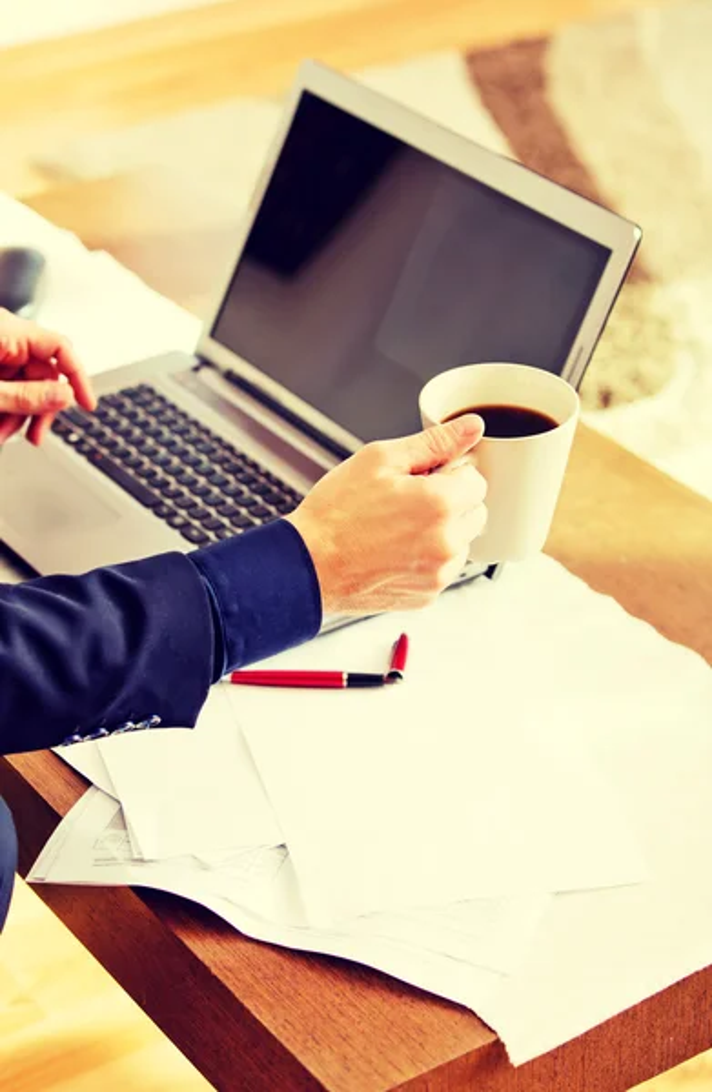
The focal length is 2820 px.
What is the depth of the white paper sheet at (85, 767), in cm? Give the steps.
Opposite edges: (57, 747), (117, 799)
True size parallel to the image plane ≈ 4.6 cm
Size in the image = sqrt((117 - 57)^2 + (799 - 747)^2) = 79 px
Depth = focal length * true size / size in the image = 2820 * 4.6 / 79 = 164.2 cm
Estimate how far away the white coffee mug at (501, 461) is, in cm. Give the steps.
Opposite edges: (498, 363), (498, 565)
True size parallel to the image plane ≈ 12.0 cm
Size in the image = 565 - 363 = 202 px
Depth = focal length * true size / size in the image = 2820 * 12.0 / 202 = 167.5 cm
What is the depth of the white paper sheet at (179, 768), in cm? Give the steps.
Opposite edges: (217, 688), (278, 845)
True size parallel to the image plane ≈ 9.7 cm
Size in the image = sqrt((278 - 217)^2 + (845 - 688)^2) = 168 px
Depth = focal length * true size / size in the image = 2820 * 9.7 / 168 = 162.8 cm
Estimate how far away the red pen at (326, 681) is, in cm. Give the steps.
Opposite edges: (228, 679), (399, 681)
True size parallel to the image plane ≈ 10.3 cm
Size in the image = sqrt((399 - 228)^2 + (681 - 679)^2) = 171 px
Depth = focal length * true size / size in the image = 2820 * 10.3 / 171 = 169.9 cm
